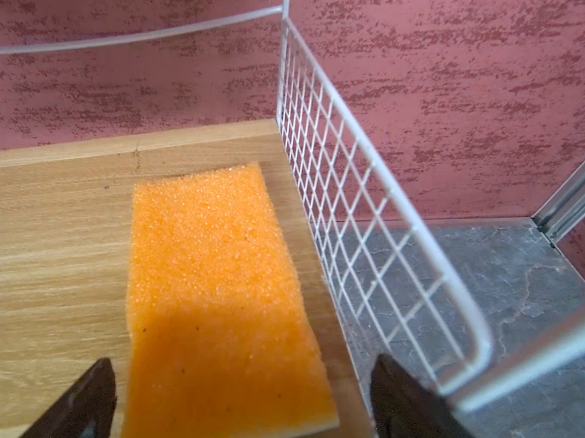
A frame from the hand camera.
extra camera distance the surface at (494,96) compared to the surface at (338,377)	27.3cm
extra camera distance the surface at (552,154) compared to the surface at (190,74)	17.5cm
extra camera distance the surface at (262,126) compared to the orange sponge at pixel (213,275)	10.0cm
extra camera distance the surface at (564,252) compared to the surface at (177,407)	48.3cm
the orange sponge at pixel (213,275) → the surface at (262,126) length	13.3cm
